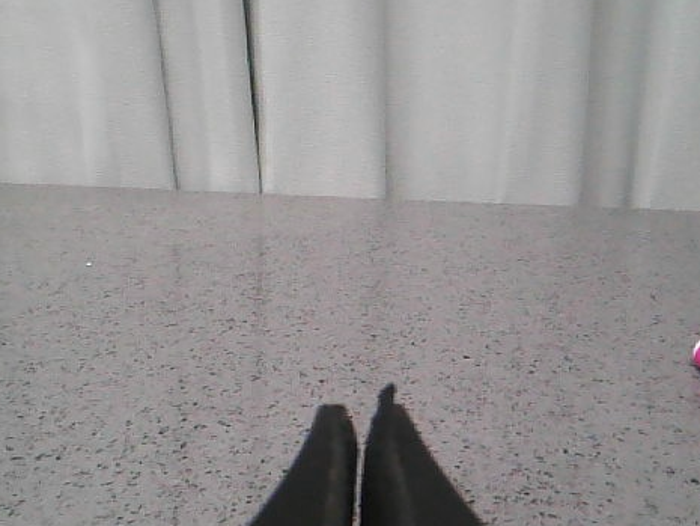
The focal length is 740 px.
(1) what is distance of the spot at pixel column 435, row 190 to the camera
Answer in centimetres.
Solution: 62.6
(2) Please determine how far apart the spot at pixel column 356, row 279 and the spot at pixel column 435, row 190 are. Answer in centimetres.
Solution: 20.2
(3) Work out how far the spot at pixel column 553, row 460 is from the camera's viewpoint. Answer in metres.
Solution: 0.283
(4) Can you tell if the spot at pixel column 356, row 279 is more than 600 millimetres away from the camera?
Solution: No.
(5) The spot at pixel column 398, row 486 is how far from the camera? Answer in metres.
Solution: 0.088
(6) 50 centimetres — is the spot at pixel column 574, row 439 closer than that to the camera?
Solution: Yes.
